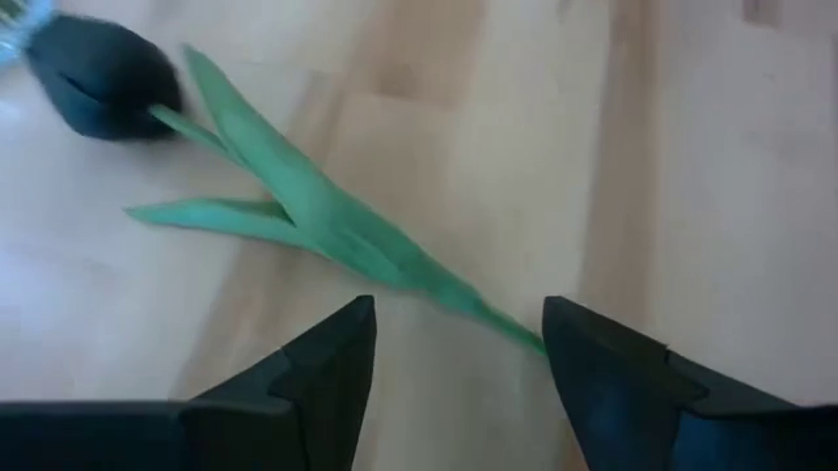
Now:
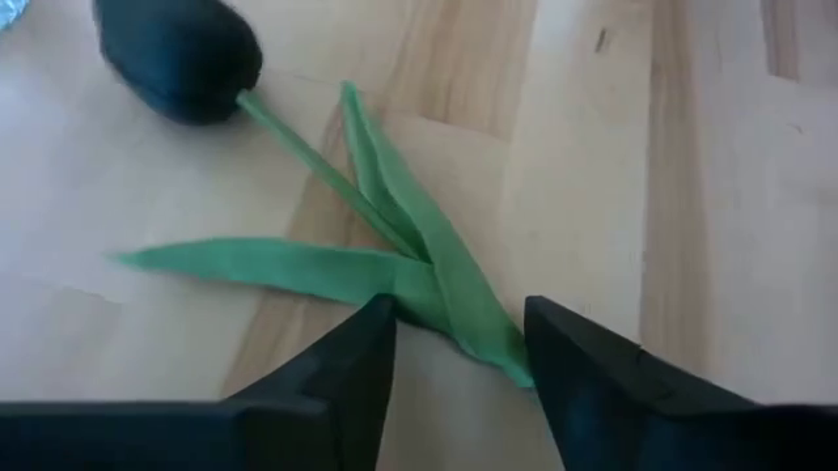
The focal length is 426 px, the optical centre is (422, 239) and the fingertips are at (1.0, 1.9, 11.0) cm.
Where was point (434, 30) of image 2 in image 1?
[391, 16]
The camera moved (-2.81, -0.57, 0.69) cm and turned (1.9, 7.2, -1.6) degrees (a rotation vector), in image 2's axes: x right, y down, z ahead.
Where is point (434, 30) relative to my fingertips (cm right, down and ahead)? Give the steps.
Same point in image 1: (391, 16)
Lens distortion: small
Without the rotation = (391, 16) rotated by (-1.9, -7.2, 1.6) degrees = (343, 29)
Shift in x = 343 - 434 = -91 px
Pixels from centre = 343 - 422 = -79 px
Depth = (focal length * move right - pixels from centre * move ahead) / shift = (426 * (-2.81) - (-79) * 0.69) / (-91) = (-1197.06 - (-54.51)) / (-91) = -1142.55 / (-91) = 12.6 cm
Right of the camera = (x - centre x) * depth / focal length = (434 - 422) * 12.6 / 426 = 0.4 cm
Down from the camera = (y - centre y) * depth / focal length = (30 - 239) * 12.6 / 426 = -6.2 cm
Offset = (right, down, depth) - fingertips = (0.4, -6.2, 12.6) - (1.0, 1.9, 11.0) = (-0.6, -8.1, 1.6) cm
Is that point where the fingertips would close? no
